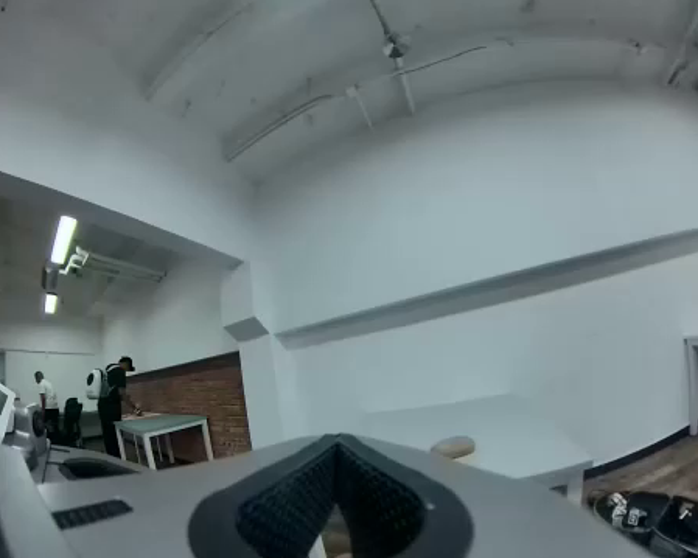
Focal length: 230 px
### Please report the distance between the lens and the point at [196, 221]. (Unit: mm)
~1655 millimeters

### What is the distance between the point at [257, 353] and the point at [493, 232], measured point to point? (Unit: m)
~2.091 meters

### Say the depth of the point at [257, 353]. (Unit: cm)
~191.3 centimeters

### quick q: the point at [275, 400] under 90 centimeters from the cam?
No

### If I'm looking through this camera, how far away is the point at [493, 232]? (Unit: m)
~1.486 meters

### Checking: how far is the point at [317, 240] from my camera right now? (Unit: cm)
~200.1 centimeters

